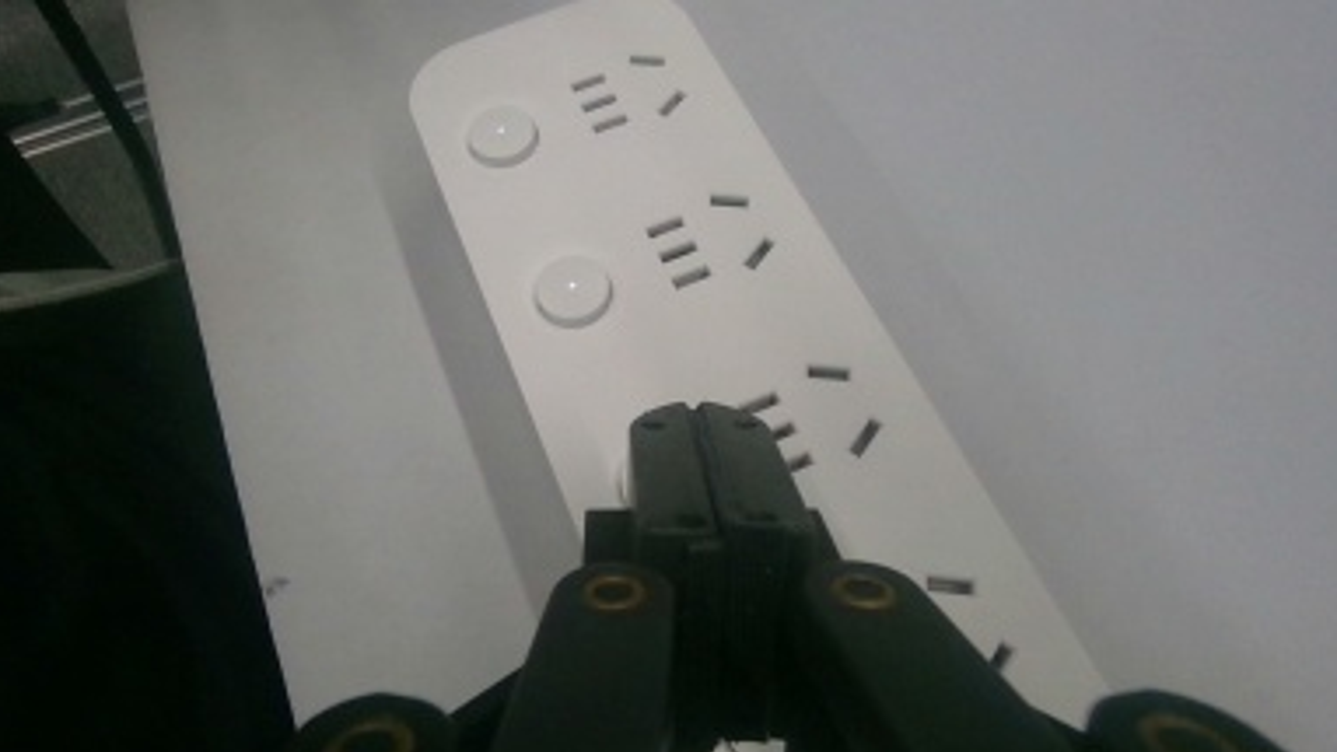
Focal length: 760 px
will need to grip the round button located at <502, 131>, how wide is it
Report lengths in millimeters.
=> Maybe 14 mm.
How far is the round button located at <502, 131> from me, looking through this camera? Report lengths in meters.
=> 0.16 m.
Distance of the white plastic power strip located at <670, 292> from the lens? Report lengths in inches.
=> Its depth is about 6 in.
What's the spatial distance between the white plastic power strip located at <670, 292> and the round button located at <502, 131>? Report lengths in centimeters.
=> Roughly 5 cm.
